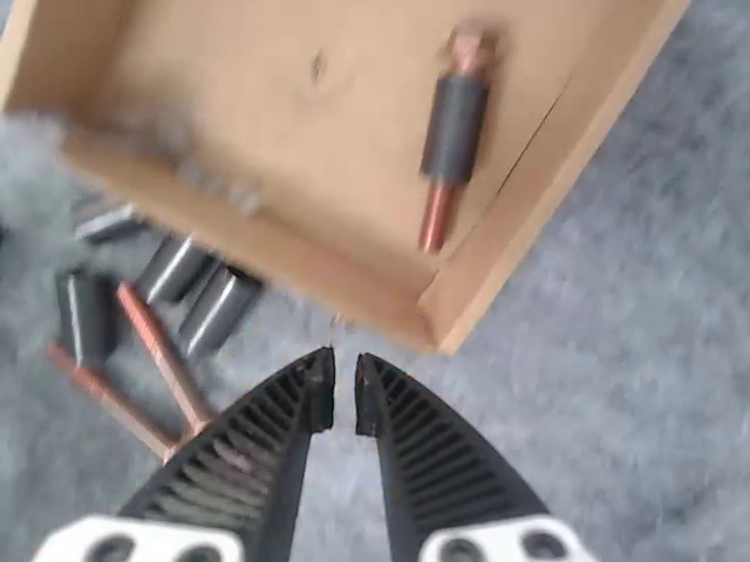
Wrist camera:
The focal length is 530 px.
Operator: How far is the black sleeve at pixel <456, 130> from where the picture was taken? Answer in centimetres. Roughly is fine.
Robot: About 19 cm.
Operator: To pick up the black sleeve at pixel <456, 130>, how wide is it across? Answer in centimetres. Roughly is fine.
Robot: 2 cm or so.
